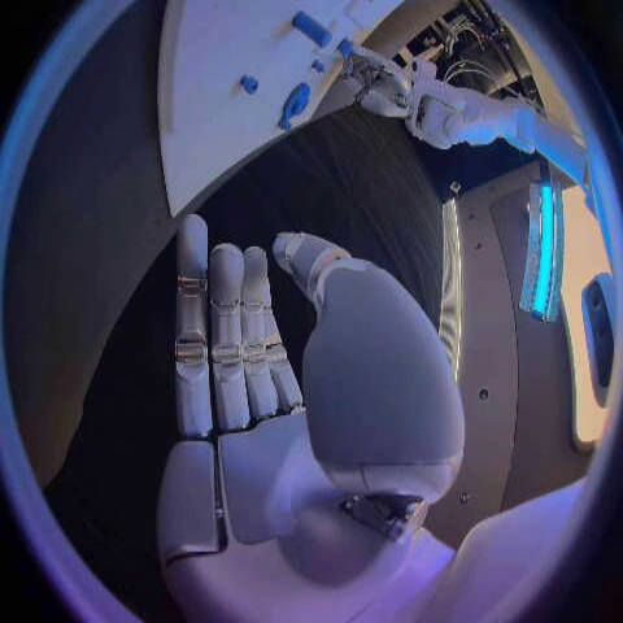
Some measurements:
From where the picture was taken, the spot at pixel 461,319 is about 141.9 centimetres away.
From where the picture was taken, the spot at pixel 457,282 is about 161.9 centimetres away.
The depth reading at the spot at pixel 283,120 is 23.8 centimetres.
